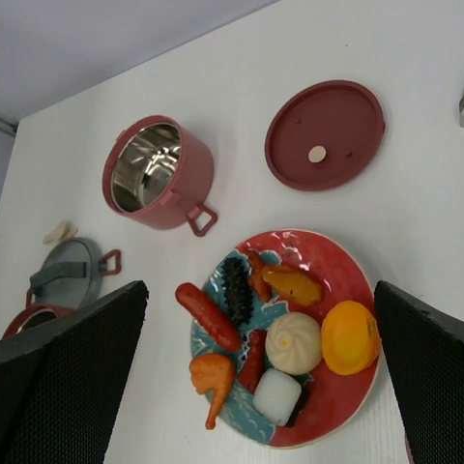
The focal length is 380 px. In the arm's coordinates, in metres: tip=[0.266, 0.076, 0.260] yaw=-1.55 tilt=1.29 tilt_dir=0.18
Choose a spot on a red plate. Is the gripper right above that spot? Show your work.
Red plate: at (339, 266)
Spot straight below the gripper: (373, 337)
Gap right in the image ≈ -0.032 m
Gap up in the image ≈ 0.073 m
Image right, in the arm's axes = (cos(yaw), sin(yaw)) = (cos(-1.55), sin(-1.55)) = (0.021, -1.000)
Image up, in the arm's axes = (-sin(yaw), cos(yaw)) = (1.000, 0.021)
Move = gap right × image right + gap up × image up = -0.032 × (0.021, -1.000) + 0.073 × (1.000, 0.021) = (0.072, 0.034) m
New position = tip + move = (0.266, 0.076) + (0.072, 0.034) = (0.338, 0.110) m
Distance to move = √(0.072² + 0.034²) = 0.080 m
Lined up (within 0.02 m)? 0.080 ≥ 0.02, so no
